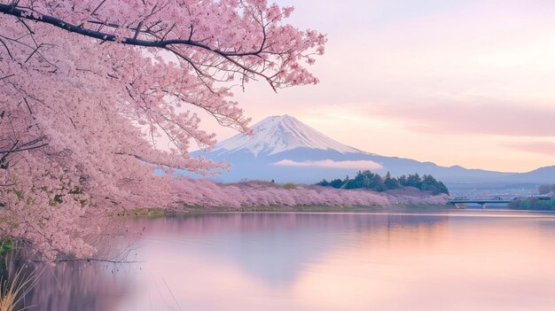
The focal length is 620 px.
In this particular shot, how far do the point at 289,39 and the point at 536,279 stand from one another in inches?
488

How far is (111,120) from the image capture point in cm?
1011

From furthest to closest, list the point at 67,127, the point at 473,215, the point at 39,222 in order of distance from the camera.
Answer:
the point at 473,215
the point at 39,222
the point at 67,127

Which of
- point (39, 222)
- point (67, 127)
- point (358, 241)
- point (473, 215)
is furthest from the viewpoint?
point (473, 215)

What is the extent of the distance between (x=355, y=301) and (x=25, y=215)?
6.76m

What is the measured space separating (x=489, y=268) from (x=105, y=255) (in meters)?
10.9

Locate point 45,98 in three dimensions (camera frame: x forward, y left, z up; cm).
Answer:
(717, 269, 66)

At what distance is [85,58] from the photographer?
7.78 meters

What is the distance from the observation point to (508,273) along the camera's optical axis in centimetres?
1708

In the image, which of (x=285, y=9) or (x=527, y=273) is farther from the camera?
(x=527, y=273)

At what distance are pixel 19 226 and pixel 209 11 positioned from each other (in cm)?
457

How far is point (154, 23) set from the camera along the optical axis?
6.28m

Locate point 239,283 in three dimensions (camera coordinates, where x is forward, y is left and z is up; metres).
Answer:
(14.59, 0.89, -3.03)

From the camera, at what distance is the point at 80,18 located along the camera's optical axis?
21.2ft

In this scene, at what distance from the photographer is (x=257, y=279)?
50.3 feet

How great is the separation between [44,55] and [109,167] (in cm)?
247

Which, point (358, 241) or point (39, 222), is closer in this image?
point (39, 222)

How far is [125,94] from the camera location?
8609 mm

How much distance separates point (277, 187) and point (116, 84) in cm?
6450

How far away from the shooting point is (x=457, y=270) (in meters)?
17.5

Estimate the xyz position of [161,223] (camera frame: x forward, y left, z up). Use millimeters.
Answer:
(35719, 6678, -3940)

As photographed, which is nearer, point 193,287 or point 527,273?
point 193,287

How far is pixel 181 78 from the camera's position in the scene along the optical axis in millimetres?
8930
